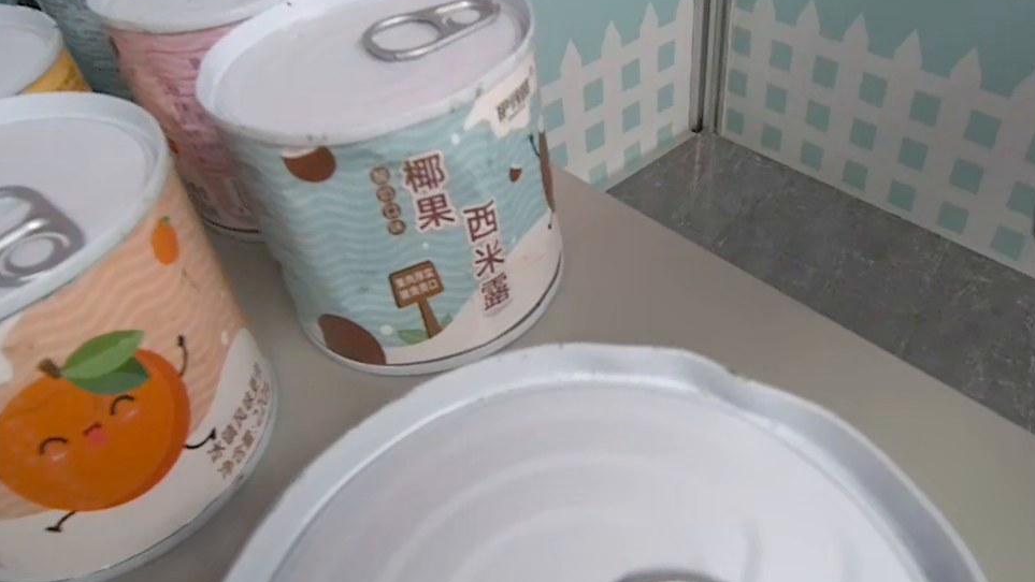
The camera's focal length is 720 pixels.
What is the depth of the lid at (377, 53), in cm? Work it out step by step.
Physical span ≈ 7.5 cm
Edge pixels: (202, 106), (530, 8)
Span in pixels = √((530 − 202)² + (106 − 8)²) = 342 px
Depth = focal length × physical span / span in pixels = 720 × 7.5 / 342 = 15.8 cm
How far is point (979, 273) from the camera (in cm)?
70.8
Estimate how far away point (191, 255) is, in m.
0.140
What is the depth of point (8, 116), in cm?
15.1
